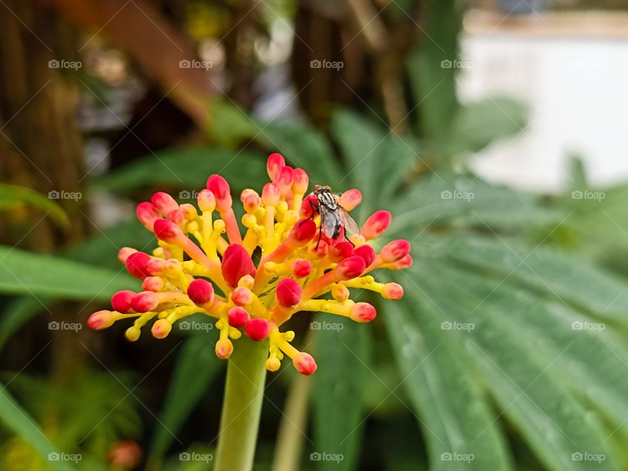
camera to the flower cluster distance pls Around 12.2 cm.
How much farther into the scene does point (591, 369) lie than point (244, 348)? It's 5.7 cm deeper.
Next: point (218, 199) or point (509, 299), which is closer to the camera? Point (218, 199), I think.
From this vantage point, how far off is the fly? Its depth is about 13.6 cm.
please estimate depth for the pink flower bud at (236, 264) It's roughly 12.2 cm from the lens.
